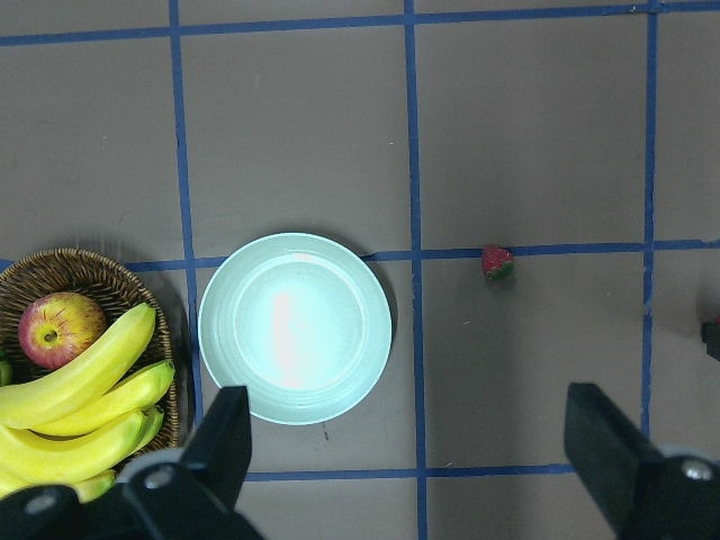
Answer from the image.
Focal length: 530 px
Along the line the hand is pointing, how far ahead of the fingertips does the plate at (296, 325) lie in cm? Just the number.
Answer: 38
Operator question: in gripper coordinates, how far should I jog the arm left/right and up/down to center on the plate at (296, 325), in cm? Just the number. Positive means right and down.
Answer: (-10, 10)
